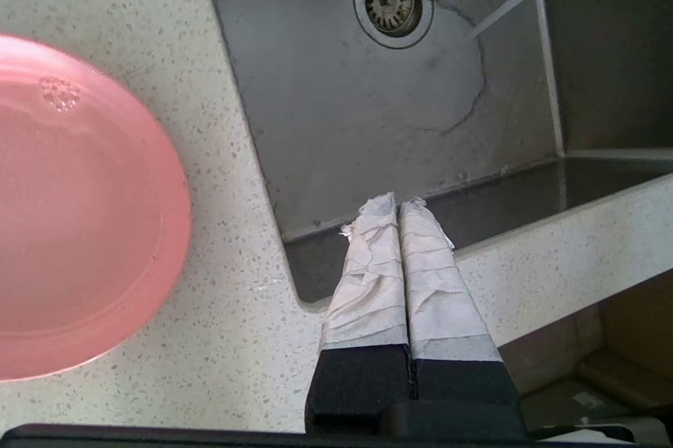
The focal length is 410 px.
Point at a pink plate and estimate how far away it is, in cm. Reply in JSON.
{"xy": [46, 203], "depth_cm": 25.5}
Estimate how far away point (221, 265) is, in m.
0.30
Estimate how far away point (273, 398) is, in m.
0.32
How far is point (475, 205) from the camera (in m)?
0.50
